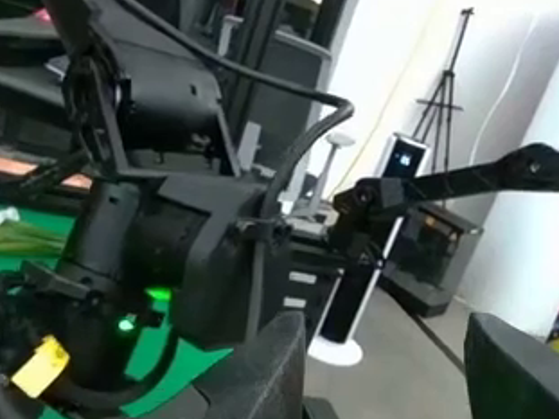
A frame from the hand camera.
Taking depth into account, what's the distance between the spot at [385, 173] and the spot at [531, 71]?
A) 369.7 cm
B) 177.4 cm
B
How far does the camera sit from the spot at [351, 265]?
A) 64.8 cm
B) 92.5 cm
B
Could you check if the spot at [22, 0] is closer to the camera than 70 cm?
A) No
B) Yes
B
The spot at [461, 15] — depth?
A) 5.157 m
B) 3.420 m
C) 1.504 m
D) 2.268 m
B
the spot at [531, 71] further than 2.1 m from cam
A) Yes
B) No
A
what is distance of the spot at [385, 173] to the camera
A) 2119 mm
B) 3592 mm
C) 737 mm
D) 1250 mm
A
